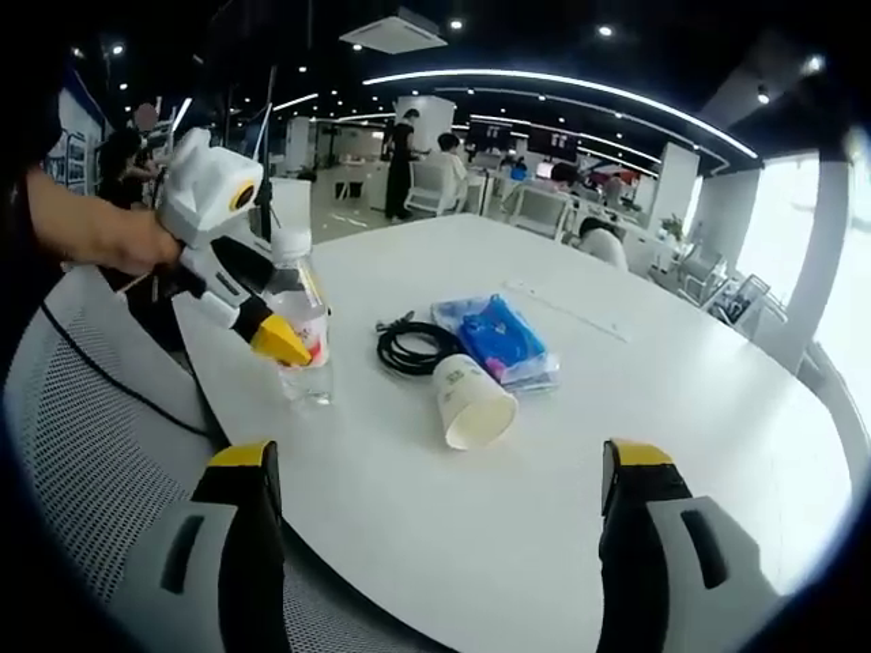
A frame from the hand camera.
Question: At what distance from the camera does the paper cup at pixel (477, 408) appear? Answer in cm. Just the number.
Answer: 24.5

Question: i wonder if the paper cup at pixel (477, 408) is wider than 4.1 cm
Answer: Yes

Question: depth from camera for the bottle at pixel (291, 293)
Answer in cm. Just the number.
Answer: 19.9

